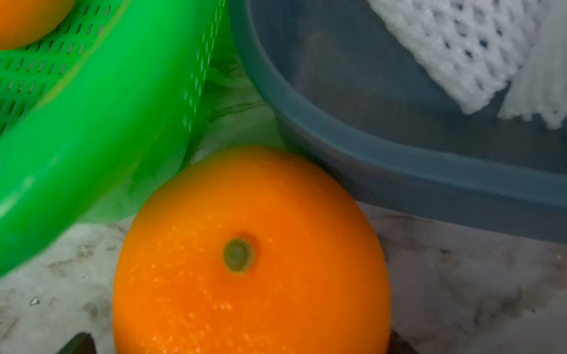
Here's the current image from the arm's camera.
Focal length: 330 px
Operator: What's the z-distance of the blue bin at [488, 194] from the camera? Reply in plain English.
Robot: It's about 2.7 inches away.
Operator: Point [560, 316] is how far from the camera? Reply in plain English.
Robot: 4.8 inches or so.
Operator: Is point [257, 327] nearer the camera than point [492, 270] is? Yes or no?
Robot: yes
Operator: Need to know the nearer one: point [333, 265] or point [501, 299]. Reply in plain English.
Robot: Should be point [333, 265].
Operator: Distance, point [257, 327] to the blue bin at [488, 194]? Reply in plain English.
Robot: Around 2.0 inches.
